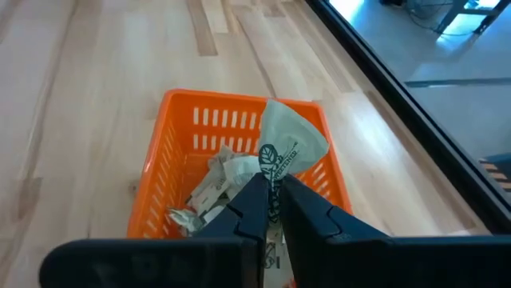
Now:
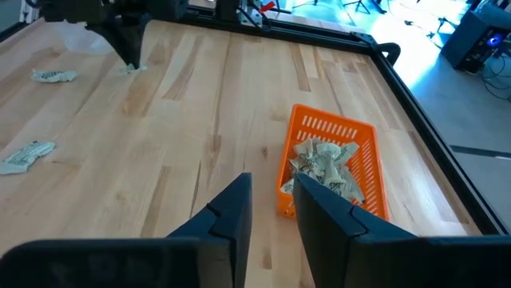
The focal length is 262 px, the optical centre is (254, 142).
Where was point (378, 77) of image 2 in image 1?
[312, 16]
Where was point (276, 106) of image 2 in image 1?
[159, 91]
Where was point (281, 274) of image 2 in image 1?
out of view
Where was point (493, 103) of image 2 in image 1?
[419, 33]
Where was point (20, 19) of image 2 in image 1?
out of view
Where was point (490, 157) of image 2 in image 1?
[424, 87]
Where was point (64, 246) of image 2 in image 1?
on the gripper
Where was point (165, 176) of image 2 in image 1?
out of view
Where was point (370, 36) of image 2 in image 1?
out of view
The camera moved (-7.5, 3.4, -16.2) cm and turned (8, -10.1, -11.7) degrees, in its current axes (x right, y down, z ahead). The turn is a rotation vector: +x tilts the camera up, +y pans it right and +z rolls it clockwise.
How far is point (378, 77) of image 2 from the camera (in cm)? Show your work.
Match in image 1: (312, 16)
Lens distortion: small
Corrected for the turn = (312, 16) rotated by (-8, 10.1, 11.7) degrees = (380, 71)
Parallax in y = 71 - 77 = -6 px, too small to triangulate
Estimated depth ≈ 57.3 cm
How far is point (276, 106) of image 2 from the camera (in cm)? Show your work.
Match in image 1: (159, 91)
Lens distortion: small
Corrected for the turn = (159, 91) rotated by (-8, 10.1, 11.7) degrees = (217, 117)
Parallax in x = 217 - 276 = -59 px
Pixels from centre = 217 - 254 = -37 px
Depth = (focal length · move right - pixels from centre · move ahead) / parallax = (262 · (-7.5) - (-37) · (-16.2)) / (-59) = (-1965 - 599.4) / (-59) = -2564.4 / (-59) = 43.5 cm
